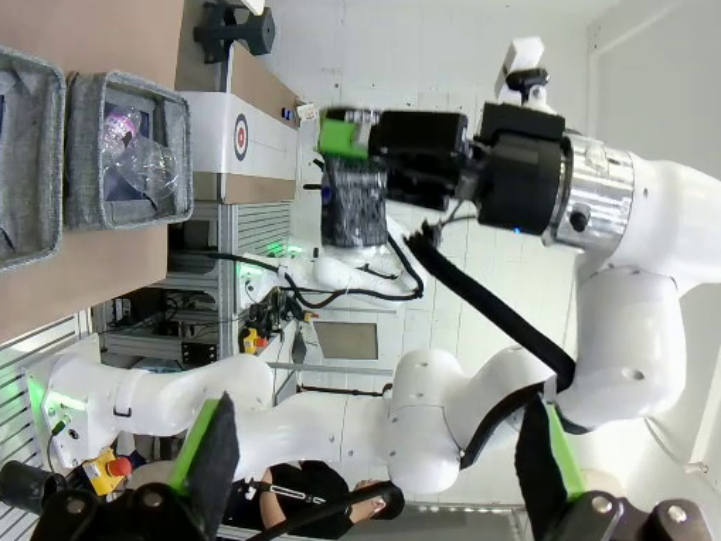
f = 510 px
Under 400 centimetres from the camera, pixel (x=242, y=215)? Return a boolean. true
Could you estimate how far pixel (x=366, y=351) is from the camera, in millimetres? 2831 millimetres
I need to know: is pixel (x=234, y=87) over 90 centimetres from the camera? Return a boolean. true
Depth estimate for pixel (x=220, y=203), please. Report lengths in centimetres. 177 centimetres
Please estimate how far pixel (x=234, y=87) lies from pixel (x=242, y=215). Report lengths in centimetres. 51 centimetres
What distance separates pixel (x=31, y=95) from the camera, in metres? 0.49 metres
